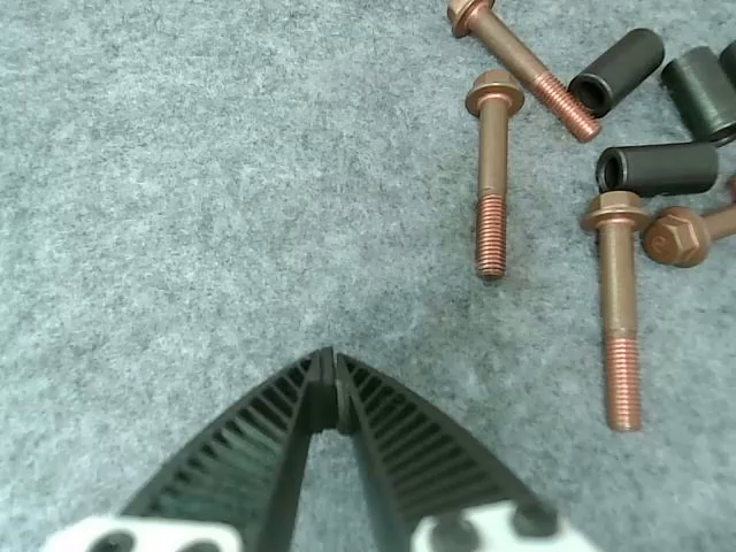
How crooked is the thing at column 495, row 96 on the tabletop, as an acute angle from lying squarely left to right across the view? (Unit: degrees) 90
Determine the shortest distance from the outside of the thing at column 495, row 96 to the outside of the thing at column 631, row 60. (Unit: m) 0.020
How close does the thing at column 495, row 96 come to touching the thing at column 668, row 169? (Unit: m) 0.031
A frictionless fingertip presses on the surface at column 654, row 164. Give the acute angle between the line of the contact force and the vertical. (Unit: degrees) 11
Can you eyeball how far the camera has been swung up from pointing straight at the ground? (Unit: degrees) 21
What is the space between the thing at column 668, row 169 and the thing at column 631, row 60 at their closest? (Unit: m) 0.019
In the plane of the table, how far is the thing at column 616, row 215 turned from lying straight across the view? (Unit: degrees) 90
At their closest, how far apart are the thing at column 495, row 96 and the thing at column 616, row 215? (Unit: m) 0.025
